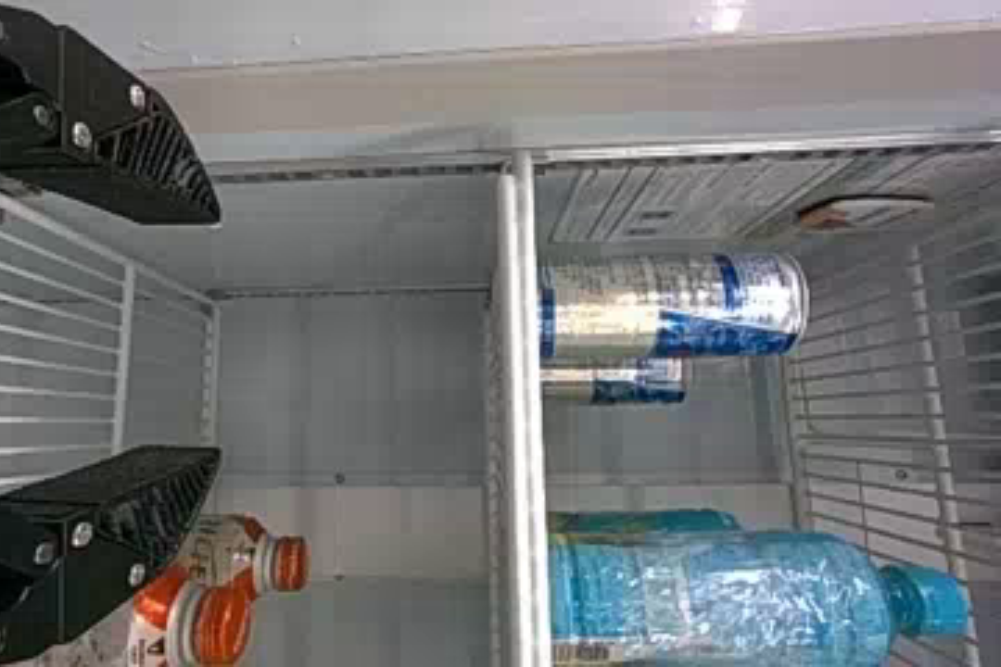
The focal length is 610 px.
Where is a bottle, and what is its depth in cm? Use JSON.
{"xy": [193, 618], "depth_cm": 31.0}
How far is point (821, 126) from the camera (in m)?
0.28
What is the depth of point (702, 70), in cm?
23.6
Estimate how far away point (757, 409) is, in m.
0.58
